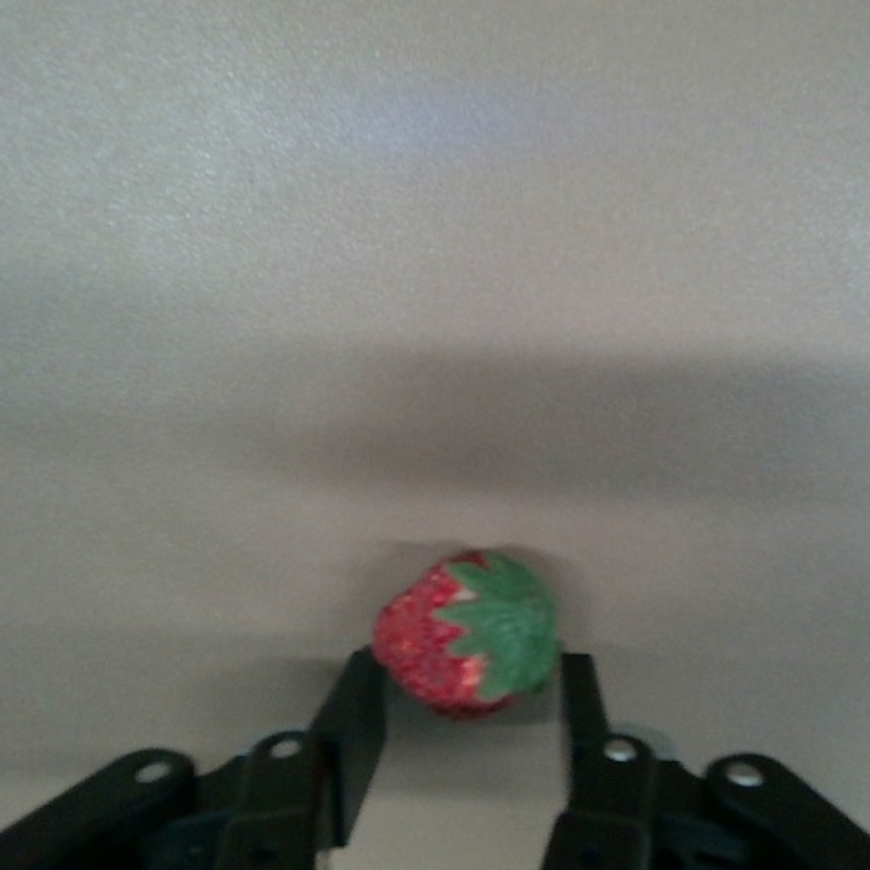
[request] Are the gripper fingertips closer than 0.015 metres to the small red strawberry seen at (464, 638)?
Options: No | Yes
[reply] No
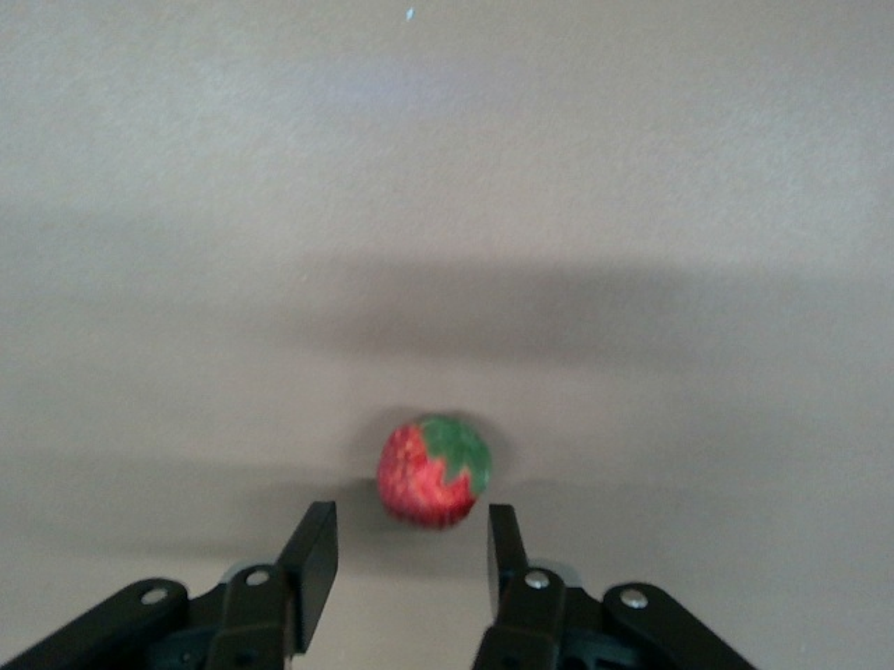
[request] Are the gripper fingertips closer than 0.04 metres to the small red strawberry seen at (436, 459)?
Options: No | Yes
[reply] Yes
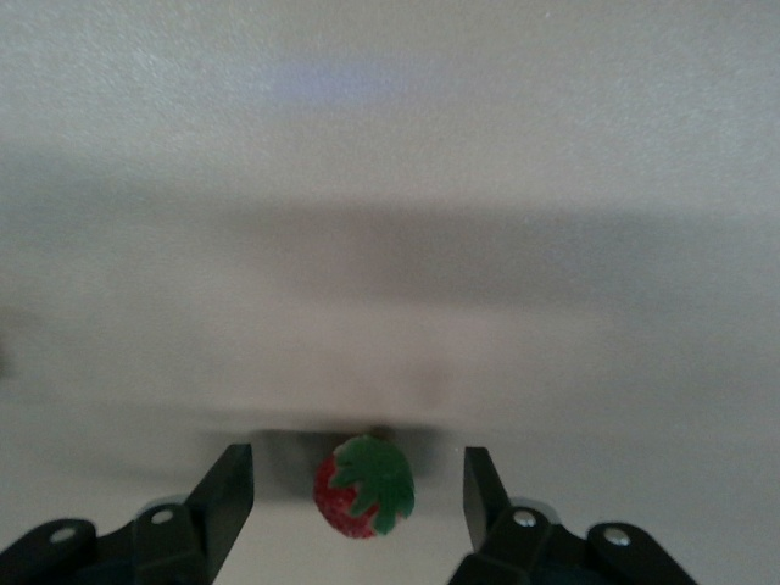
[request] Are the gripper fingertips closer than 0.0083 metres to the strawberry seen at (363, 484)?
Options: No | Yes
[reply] No
